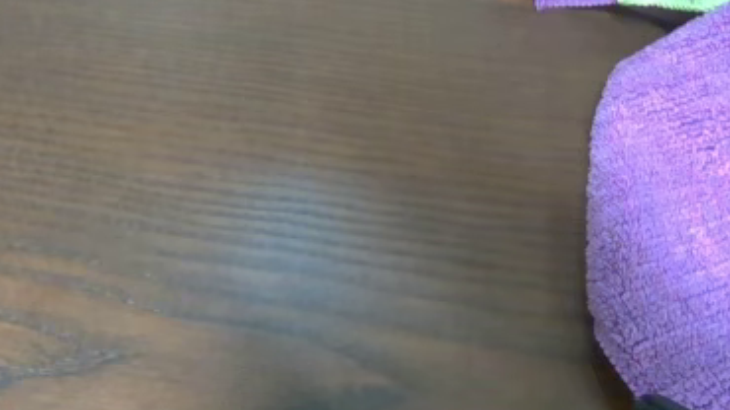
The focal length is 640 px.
Measure how far pixel (x=527, y=10) and pixel (x=137, y=377) are from each other.
A. 9 in B. 22 in C. 14 in
Answer: A. 9 in
Report the point-to-point distance between pixel (x=569, y=351) and pixel (x=85, y=40).
A. 8 in B. 4 in C. 17 in D. 37 in
Answer: A. 8 in
Which object lies further away from the lens, pixel (x=137, y=377) or pixel (x=279, y=89)?
A. pixel (x=137, y=377) B. pixel (x=279, y=89)
Answer: B. pixel (x=279, y=89)
For this image, determine the depth of pixel (x=154, y=133).
A. 29 in B. 19 in C. 13 in D. 9 in
Answer: D. 9 in
Tell me the distance from the viewpoint to pixel (x=85, y=40).
A. 6 in B. 4 in C. 10 in D. 15 in
Answer: C. 10 in
What's the camera's distance to pixel (x=466, y=172)?
A. 9 in B. 19 in
Answer: A. 9 in
